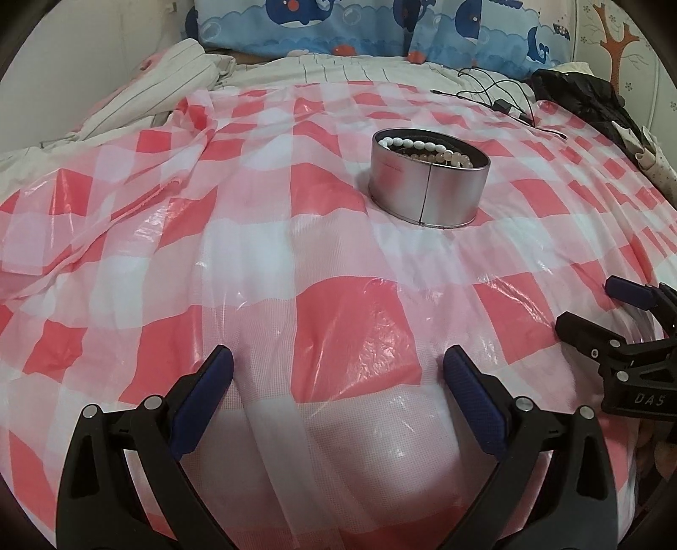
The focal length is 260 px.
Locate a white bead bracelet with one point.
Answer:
(412, 143)

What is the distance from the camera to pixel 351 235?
156 millimetres

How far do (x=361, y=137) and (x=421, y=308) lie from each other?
227 mm

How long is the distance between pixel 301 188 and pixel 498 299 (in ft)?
0.488

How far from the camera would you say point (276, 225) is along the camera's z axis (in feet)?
0.505

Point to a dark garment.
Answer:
(583, 97)

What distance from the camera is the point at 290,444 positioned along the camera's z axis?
0.082m

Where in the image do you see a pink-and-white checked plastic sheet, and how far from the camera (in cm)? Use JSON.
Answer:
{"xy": [295, 253], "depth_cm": 14.4}

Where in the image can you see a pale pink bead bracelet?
(448, 157)

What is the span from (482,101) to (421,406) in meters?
0.806

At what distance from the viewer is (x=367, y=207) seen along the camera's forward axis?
182mm

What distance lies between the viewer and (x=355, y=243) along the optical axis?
0.152 m

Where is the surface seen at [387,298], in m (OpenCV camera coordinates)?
(0.026, 0.011, 0.131)

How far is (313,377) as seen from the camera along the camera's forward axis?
0.334 feet

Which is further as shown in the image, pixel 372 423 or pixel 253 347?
pixel 253 347

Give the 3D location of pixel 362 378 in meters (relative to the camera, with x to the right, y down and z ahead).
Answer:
(0.011, 0.042, 0.102)

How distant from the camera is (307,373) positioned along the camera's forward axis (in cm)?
10.3

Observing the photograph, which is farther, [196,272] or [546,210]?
[546,210]

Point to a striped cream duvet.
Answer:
(169,76)

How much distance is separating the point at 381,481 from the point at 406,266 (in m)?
0.113

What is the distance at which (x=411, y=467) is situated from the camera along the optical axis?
0.075 metres

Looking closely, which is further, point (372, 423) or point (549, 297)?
point (549, 297)

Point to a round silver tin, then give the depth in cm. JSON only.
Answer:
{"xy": [427, 186], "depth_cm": 16.2}
